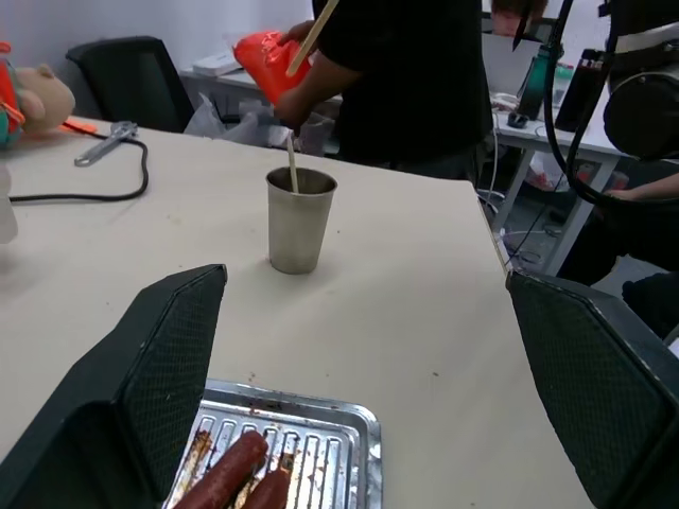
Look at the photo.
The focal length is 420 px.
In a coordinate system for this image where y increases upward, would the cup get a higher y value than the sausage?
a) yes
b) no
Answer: a
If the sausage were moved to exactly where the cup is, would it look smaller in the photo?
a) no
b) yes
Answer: b
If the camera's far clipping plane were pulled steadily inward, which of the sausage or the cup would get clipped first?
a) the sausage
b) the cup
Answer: b
